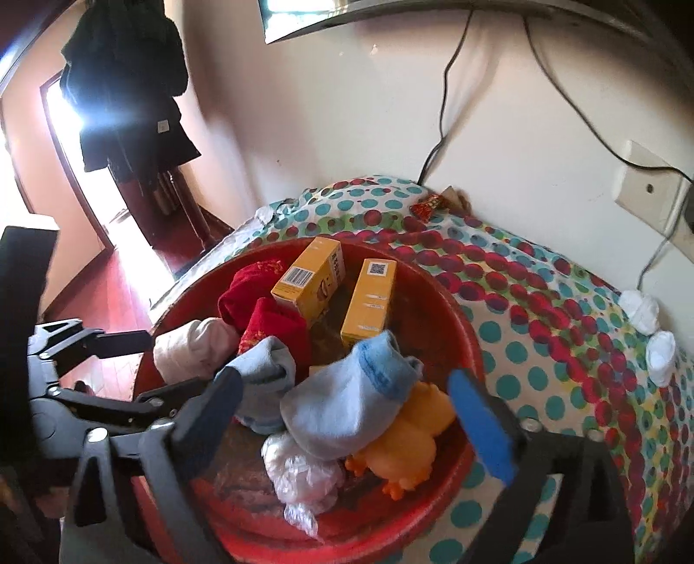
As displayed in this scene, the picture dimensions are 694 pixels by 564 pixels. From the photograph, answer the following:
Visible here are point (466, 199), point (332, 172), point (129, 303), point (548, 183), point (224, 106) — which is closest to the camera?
point (548, 183)

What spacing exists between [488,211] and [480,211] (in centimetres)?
1.5

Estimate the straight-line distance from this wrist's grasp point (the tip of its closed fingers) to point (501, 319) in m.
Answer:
0.230

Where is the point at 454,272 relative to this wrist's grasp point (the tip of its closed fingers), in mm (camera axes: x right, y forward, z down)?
(145, 211, -66)

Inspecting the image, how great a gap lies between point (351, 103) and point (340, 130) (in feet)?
0.267

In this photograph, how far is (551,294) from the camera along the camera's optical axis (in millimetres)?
285

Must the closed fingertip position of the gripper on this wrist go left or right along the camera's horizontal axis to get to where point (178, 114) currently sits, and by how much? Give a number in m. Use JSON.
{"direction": "left", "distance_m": 0.649}

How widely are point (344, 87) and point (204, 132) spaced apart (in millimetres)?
1000

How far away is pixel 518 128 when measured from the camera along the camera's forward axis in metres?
0.275

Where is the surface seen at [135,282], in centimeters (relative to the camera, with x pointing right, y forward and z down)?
(-163.3, 159.3, -9.1)

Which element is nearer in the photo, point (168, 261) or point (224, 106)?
point (224, 106)

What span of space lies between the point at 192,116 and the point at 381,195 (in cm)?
131.2

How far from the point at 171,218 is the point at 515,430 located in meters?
3.005

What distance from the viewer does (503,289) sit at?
306mm

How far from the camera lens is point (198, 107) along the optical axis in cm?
94.5

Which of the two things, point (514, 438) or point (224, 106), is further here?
point (224, 106)

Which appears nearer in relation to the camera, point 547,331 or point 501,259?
point 547,331

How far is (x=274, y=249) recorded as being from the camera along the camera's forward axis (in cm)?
33.7

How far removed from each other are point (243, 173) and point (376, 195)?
0.811 meters

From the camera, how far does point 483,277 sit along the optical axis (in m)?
0.325

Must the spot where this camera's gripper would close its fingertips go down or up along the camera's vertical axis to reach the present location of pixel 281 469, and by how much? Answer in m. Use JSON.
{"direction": "down", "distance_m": 0.085}

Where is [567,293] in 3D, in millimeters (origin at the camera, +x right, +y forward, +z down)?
(312, 280, -1)

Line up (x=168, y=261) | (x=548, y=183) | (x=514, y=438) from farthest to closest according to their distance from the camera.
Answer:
(x=168, y=261) → (x=548, y=183) → (x=514, y=438)

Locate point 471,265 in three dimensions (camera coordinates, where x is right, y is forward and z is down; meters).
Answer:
(0.176, 0.345, -0.040)

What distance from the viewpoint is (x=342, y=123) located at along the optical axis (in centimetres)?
53.5

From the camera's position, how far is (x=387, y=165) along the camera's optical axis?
52.7cm

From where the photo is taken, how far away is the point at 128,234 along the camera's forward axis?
235.2 cm
